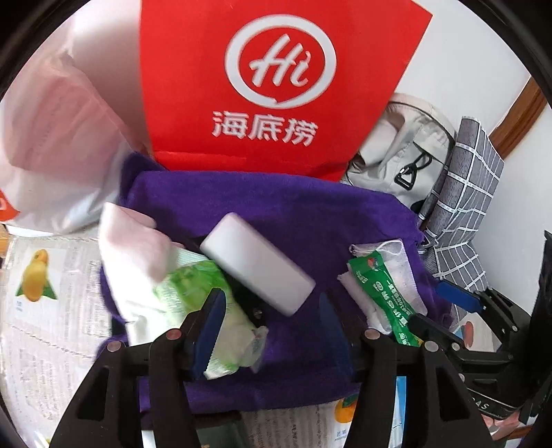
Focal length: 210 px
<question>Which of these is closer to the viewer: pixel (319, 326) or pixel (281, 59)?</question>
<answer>pixel (281, 59)</answer>
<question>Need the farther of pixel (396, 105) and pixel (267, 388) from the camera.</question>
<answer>pixel (396, 105)</answer>
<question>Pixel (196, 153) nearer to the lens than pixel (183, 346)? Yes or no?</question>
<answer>no</answer>
